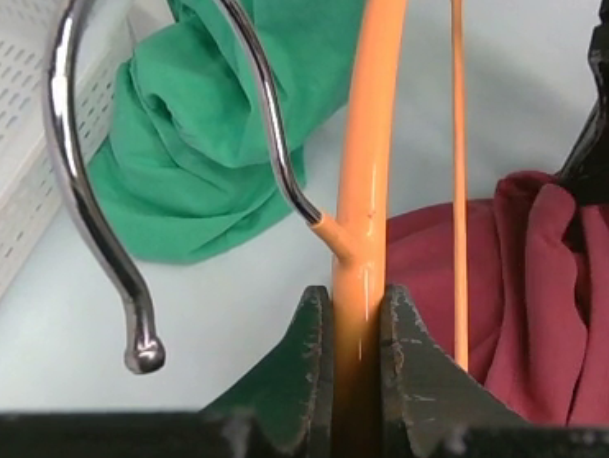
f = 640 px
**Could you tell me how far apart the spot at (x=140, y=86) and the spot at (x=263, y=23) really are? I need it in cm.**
Somewhere around 8.5 centimeters.

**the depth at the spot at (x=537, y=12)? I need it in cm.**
It's about 44.4 centimeters away.

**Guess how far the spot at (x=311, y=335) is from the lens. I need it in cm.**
11.0 centimeters.

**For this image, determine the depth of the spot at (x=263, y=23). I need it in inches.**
It's about 12.6 inches away.

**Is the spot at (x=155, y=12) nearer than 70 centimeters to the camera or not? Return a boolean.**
true

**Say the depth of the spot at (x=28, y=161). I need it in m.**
0.329 meters from the camera.

